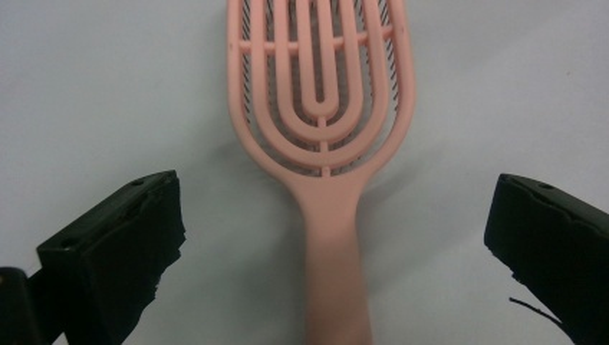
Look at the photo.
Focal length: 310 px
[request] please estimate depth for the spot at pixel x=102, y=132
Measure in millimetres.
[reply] 163 mm
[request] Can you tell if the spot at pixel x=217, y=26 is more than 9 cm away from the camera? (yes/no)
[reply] yes
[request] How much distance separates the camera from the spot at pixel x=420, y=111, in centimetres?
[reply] 15.1 cm
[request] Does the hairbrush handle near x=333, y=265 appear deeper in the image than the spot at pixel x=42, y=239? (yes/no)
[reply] no
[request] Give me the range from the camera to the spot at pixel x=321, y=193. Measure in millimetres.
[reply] 121 mm
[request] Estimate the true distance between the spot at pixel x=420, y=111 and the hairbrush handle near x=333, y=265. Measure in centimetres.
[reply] 8.7 cm
